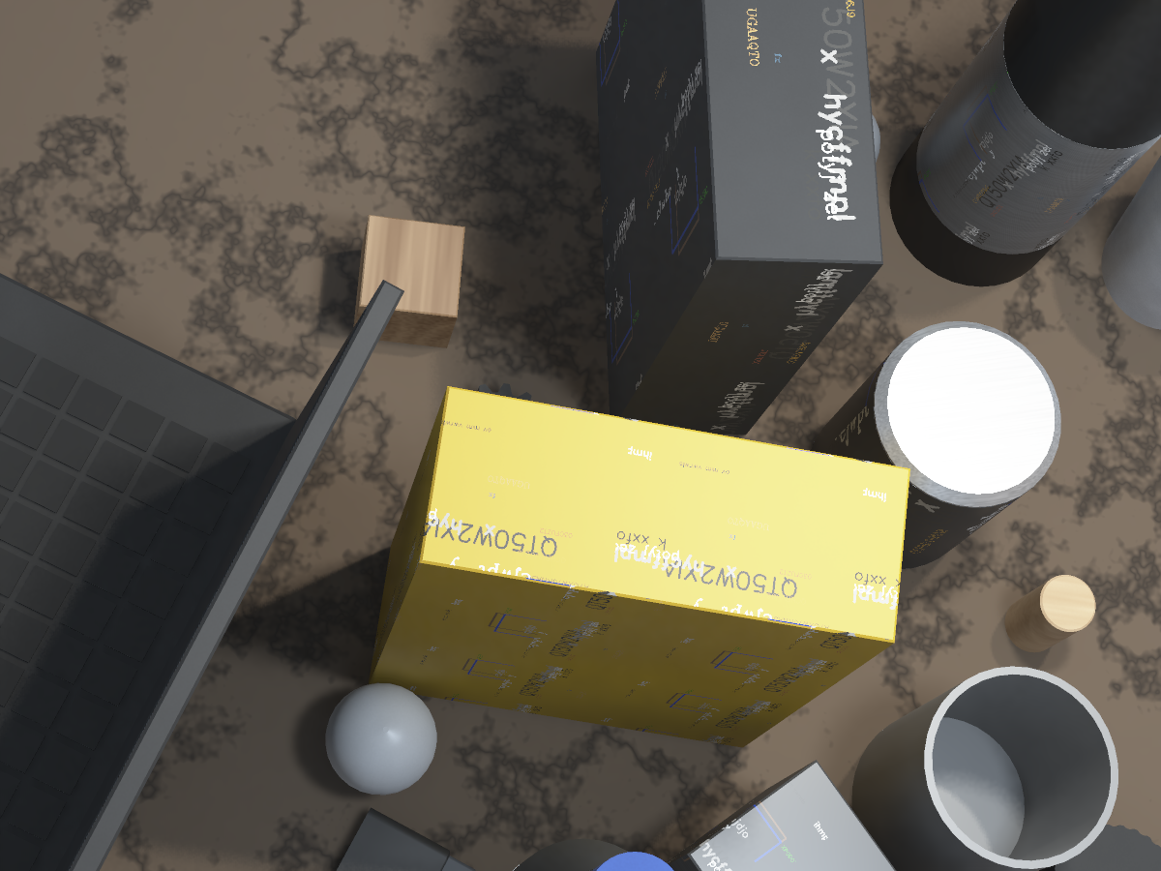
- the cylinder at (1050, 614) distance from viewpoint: 93.0 centimetres
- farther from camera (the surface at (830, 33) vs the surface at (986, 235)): the surface at (986, 235)
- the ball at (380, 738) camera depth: 87.3 centimetres
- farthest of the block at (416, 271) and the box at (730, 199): the block
